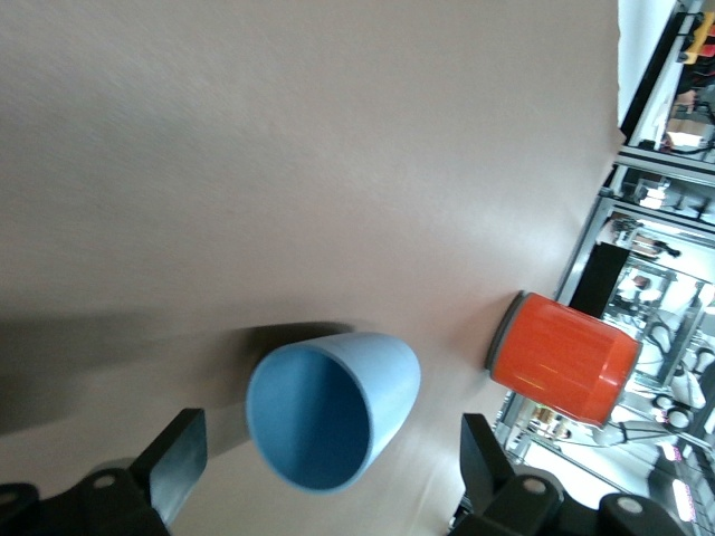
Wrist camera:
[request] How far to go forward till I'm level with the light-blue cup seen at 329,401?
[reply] I'd say 9.9 cm.
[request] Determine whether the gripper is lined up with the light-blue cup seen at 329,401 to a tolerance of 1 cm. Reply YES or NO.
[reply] NO
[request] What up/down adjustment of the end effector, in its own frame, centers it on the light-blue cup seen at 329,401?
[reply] You'd move 2.6 cm down.
